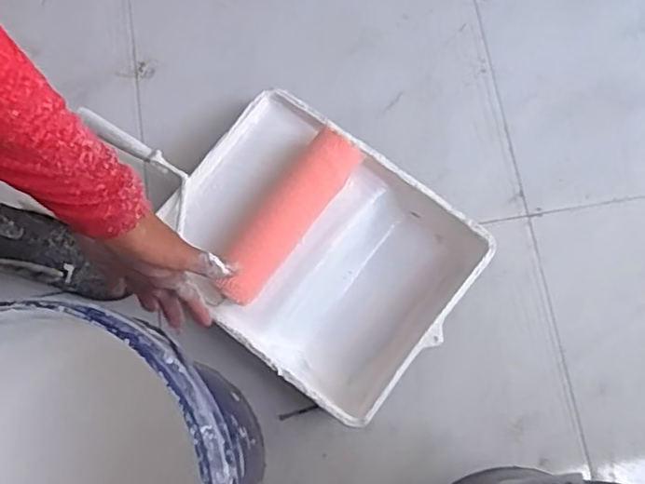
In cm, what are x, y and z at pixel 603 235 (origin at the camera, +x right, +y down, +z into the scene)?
(36.7, -0.9, 83.9)

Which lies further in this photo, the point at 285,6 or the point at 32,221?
the point at 285,6

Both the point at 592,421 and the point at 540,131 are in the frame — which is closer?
the point at 592,421

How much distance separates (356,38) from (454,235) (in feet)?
1.073

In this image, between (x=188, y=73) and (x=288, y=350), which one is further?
(x=188, y=73)

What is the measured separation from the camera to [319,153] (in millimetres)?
759

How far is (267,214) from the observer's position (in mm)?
746

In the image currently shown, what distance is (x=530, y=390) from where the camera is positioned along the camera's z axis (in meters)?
0.804

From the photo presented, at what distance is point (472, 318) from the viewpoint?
834 mm

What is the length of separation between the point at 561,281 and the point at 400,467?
315 mm

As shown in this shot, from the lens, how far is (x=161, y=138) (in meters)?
0.924

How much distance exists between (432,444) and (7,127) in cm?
61.1

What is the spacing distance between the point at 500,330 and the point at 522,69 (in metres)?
0.370

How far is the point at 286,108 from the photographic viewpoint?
0.819 m

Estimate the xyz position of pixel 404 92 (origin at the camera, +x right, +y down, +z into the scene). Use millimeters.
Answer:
(117, -212, 913)

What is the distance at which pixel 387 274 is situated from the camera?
0.843m

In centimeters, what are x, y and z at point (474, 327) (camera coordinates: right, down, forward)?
(19.7, 11.0, 83.2)

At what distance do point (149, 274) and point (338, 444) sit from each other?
37.9 cm

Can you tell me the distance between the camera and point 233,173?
0.820 metres

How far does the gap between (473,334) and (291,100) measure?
38.1cm

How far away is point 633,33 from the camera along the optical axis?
0.910 metres
